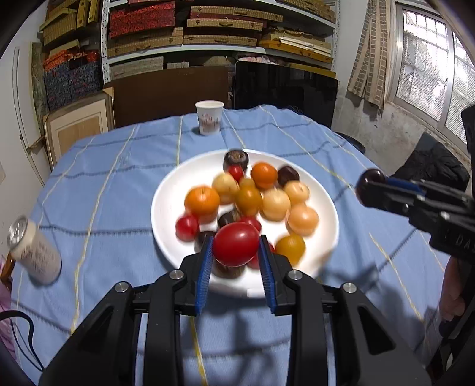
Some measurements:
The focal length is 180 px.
[request] What are the coordinates, in cm, of the white paper cup in a camera-centered frame with axes x right, y down, z forward?
[reply] (-6.0, -20.9, 41.2)
